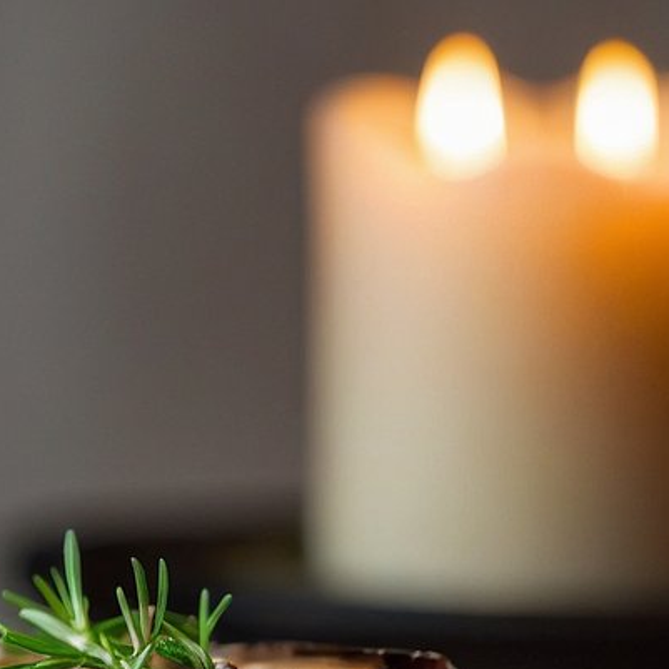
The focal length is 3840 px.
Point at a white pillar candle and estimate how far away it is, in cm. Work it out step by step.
Pixel: (534, 339)
Opposite edges: (503, 608), (598, 50)
Size in pixels = √((598 − 503)² + (608 − 50)²) = 566 px
Actual size ≈ 11.2 cm
Depth = focal length × actual size ÷ size in pixels = 3840 × 11.2 ÷ 566 = 76.0 cm
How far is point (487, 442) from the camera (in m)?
0.763
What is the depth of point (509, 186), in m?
0.750
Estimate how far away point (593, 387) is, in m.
0.755
